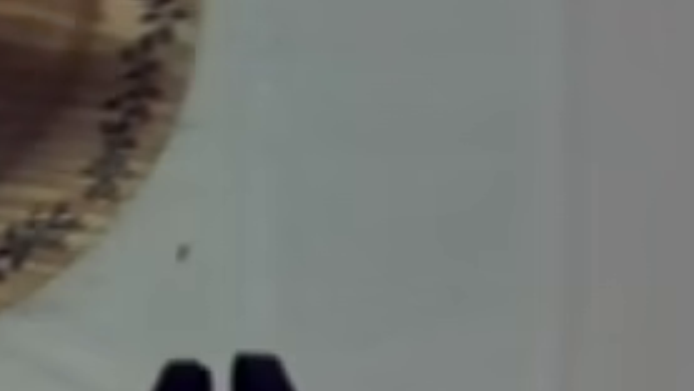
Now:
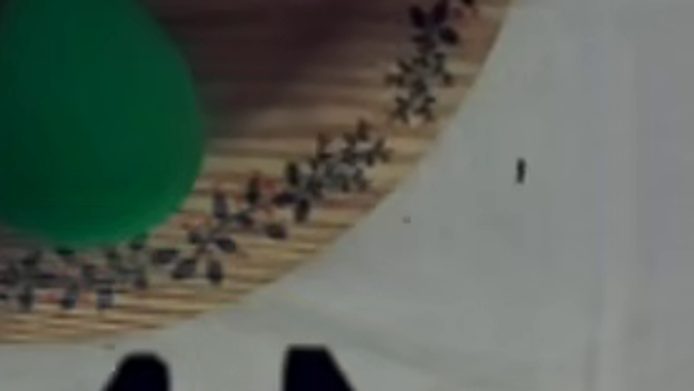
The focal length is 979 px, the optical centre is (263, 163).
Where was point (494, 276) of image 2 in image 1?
[159, 333]
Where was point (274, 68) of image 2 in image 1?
[1, 155]
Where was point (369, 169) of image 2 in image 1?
[68, 235]
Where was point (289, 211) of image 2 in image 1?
[7, 261]
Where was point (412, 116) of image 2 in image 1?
[99, 199]
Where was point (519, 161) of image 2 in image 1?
[182, 246]
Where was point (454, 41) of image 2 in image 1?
[133, 147]
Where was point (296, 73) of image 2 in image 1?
[17, 160]
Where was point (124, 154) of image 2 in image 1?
out of view
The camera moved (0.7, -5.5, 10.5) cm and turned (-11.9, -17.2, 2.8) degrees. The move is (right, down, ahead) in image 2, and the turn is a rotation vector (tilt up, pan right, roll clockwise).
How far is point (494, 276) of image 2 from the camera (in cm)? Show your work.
In image 1: (159, 333)
Lens distortion: small
Without the rotation = (159, 333) rotated by (11.9, 17.2, -2.8) degrees = (460, 125)
Shift in y = 125 - 276 = -151 px
Pixels from centre = 125 - 163 = -38 px
Depth = (focal length · move down - pixels from centre · move ahead) / shift = (979 · (-5.5) - (-38) · 10.5) / (-151) = (-5384.5 - (-399)) / (-151) = -4985.5 / (-151) = 33.0 cm
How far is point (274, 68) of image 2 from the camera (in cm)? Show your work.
In image 1: (1, 155)
Lens distortion: too large to triangulate
Estimated depth ≈ 28.9 cm
